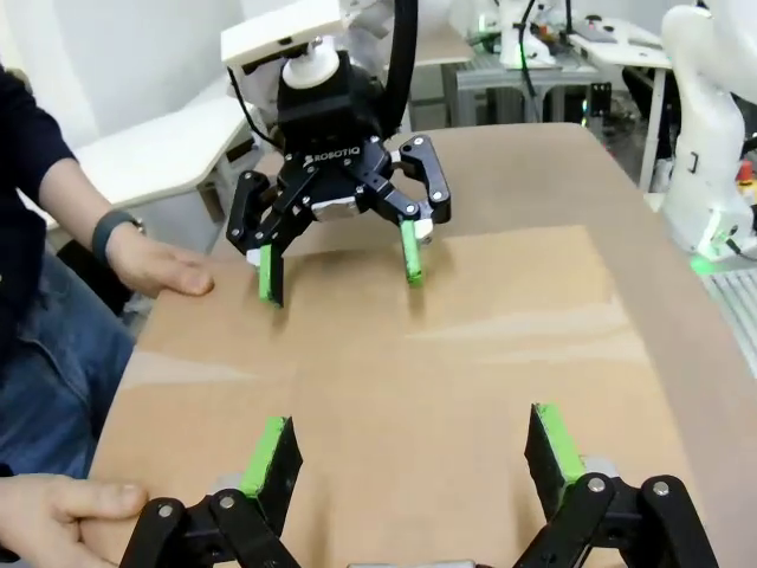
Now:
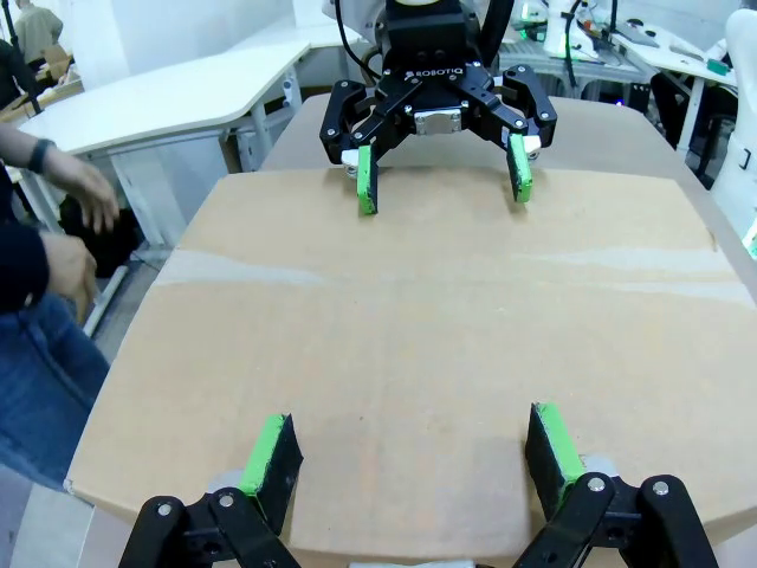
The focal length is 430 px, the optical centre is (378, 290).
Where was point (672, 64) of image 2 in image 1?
[630, 59]
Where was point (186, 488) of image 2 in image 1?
hidden
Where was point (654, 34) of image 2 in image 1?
[612, 29]
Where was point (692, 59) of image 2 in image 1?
[651, 50]
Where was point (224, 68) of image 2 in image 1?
[185, 126]
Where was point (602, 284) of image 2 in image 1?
[475, 364]
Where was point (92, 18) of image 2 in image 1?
[58, 84]
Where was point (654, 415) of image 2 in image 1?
[504, 490]
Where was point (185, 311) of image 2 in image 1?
[139, 411]
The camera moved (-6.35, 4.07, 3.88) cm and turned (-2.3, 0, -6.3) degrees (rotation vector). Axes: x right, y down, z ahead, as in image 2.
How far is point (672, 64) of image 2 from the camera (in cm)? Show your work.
In image 1: (630, 59)
Lens distortion: too large to triangulate
Depth ≈ 116.2 cm
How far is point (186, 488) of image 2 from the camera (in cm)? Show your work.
In image 1: hidden, so can't triangulate
Depth ≈ 14.2 cm
